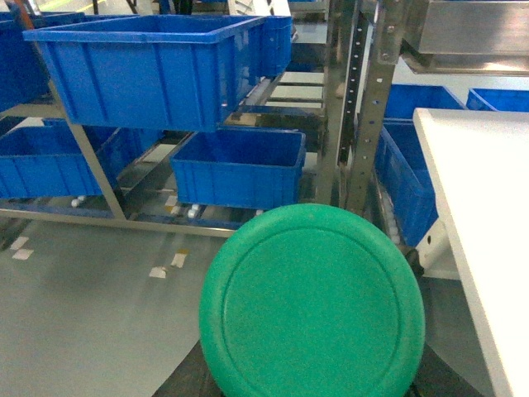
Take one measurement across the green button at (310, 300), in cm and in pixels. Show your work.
True size ≈ 4.3 cm
Edges: (201, 300), (421, 300)
Size in the image = 421 − 201 = 220 px
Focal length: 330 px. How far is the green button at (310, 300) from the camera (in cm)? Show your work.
Depth = focal length × true size / size in the image = 330 × 4.3 / 220 = 6.5 cm
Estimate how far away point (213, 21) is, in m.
0.942
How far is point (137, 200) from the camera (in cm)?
117.9
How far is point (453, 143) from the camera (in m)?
0.538
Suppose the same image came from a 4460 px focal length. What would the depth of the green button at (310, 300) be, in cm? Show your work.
Depth = focal length × true size / size in the image = 4460 × 4.3 / 220 = 87.2 cm
